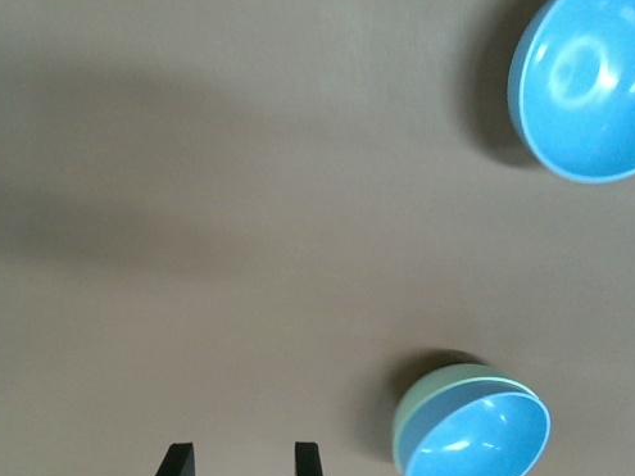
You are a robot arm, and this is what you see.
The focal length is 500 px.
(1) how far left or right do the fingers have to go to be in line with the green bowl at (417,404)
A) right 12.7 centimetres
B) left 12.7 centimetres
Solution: A) right 12.7 centimetres
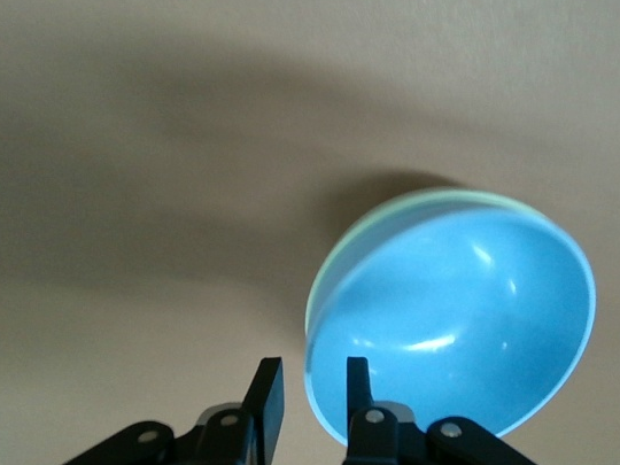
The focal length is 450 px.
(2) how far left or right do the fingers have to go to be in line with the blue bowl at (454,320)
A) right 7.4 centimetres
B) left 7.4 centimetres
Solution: A) right 7.4 centimetres
